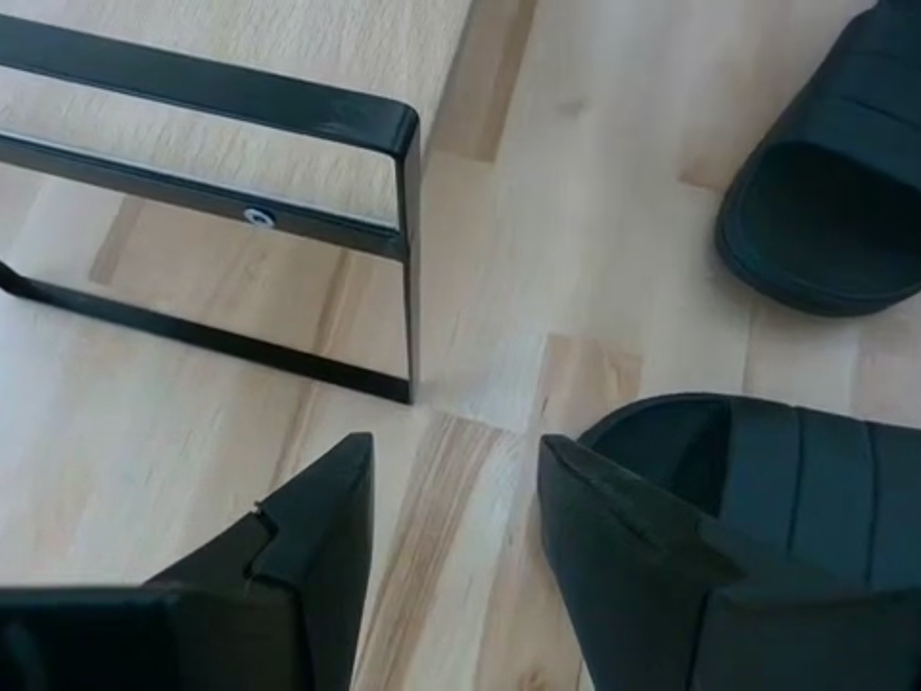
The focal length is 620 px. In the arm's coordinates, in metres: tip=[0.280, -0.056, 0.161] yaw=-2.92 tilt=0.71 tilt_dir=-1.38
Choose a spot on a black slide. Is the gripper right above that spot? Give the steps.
Black slide: pixel (870, 185)
Spot straight below the gripper: (415, 533)
Gap right in the image ≈ 0.193 m
Gap up in the image ≈ 0.137 m
Image right, in the arm's axes = (cos(yaw), sin(yaw)) = (cos(-2.92), sin(-2.92)) = (-0.976, -0.220)
Image up, in the arm's axes = (-sin(yaw), cos(yaw)) = (0.220, -0.976)
Move = gap right * image right + gap up * image up = 0.193 * (-0.976, -0.220) + 0.137 * (0.220, -0.976) = (-0.158, -0.176) m
Goal = tip + move = (0.280, -0.056) + (-0.158, -0.176) = (0.122, -0.232) m
Length of the move = sqrt((-0.158)^2 + (-0.176)^2) = 0.237 m
Lined up (within 0.02 m)? 0.237 >= 0.02, so no
